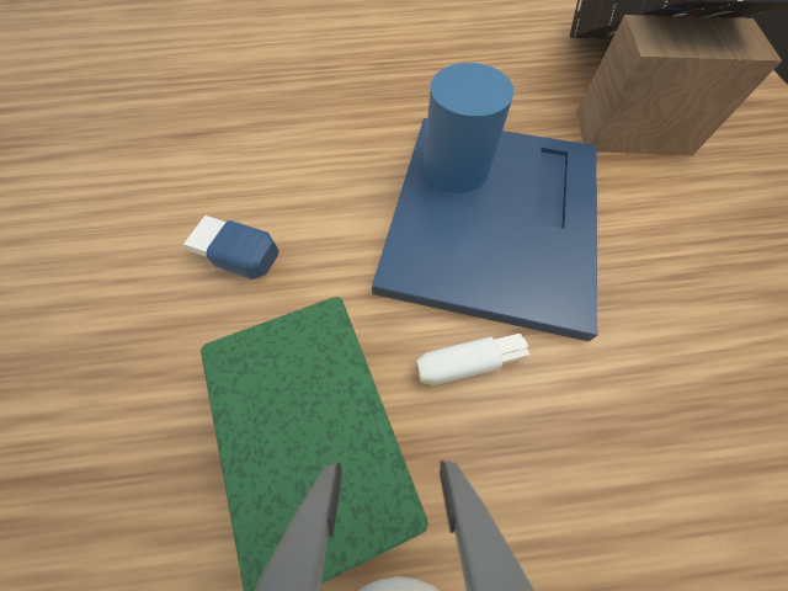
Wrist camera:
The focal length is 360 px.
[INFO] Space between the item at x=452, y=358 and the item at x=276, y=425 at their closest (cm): 2.2 centimeters
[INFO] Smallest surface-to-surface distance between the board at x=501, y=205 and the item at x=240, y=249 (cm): 6.0 centimeters
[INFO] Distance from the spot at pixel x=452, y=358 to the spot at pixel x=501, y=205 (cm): 10.4 centimeters
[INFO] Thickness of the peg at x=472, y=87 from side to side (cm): 4.3 centimeters
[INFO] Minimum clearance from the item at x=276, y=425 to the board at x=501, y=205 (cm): 2.1 centimeters
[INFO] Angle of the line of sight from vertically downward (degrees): 26°
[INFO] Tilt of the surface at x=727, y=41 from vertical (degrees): 90°
